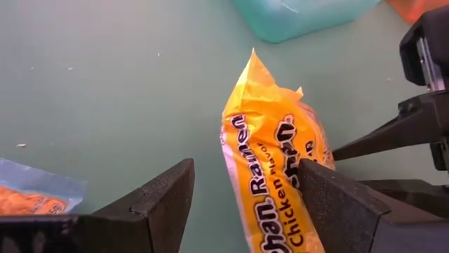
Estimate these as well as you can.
**Question:** In the end effector's frame, what displacement reaches the packet at 270,165?
**Answer:** 1.0 cm right / 0.4 cm up / 0.4 cm back.

